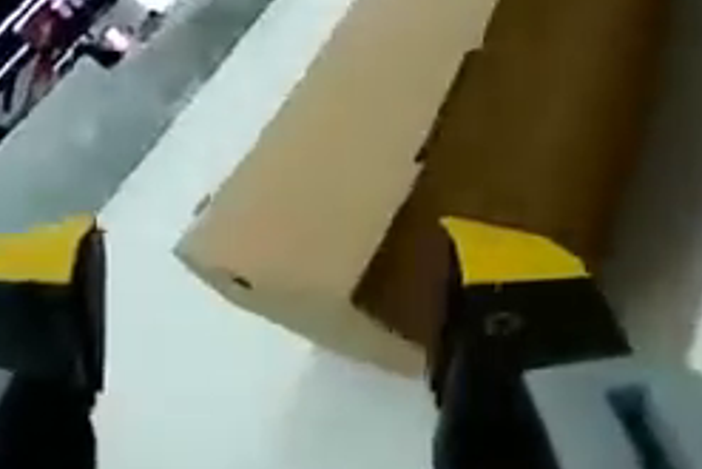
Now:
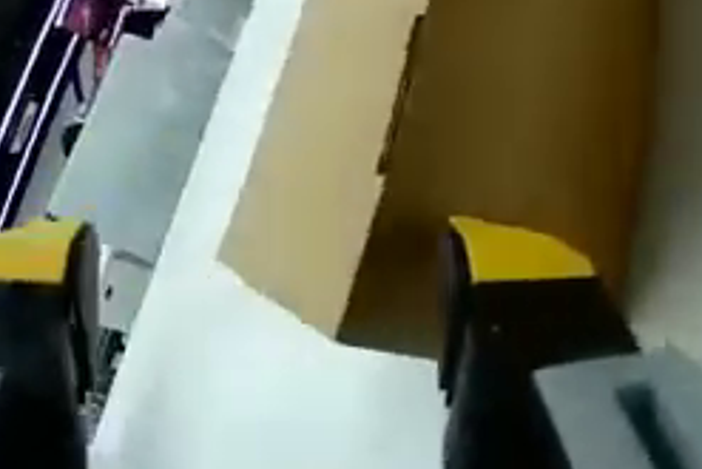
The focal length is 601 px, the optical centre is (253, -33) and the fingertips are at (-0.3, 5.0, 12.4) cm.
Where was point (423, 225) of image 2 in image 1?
[411, 239]
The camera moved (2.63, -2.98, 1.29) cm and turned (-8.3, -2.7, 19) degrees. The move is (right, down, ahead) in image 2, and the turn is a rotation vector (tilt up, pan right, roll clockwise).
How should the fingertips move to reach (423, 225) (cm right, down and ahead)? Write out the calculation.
In image 1: (411, 239)
Lens distortion: significant, but it mostly cancels in the depth
With the camera's turn undone = (411, 239) rotated by (8.3, 2.7, -19) degrees = (497, 77)
Parallax in y = 77 − 225 = -148 px
Pixels from centre = 77 − (-33) = 110 px
Depth = (focal length × move down − pixels from centre × move ahead) ÷ parallax = (601 × (-2.98) − 110 × 1.29) ÷ (-148) = (-1790.98 − 141.9) ÷ (-148) = -1932.88 ÷ (-148) = 13.1 cm
Right of the camera ≈ 4.1 cm
Down from the camera ≈ 6.2 cm
From the fingertips = (right, down, depth) − fingertips = (4.1, 6.2, 13.1) − (-0.3, 5.0, 12.4) = (4.4, 1.2, 0.7) cm
Between the fingers? maybe
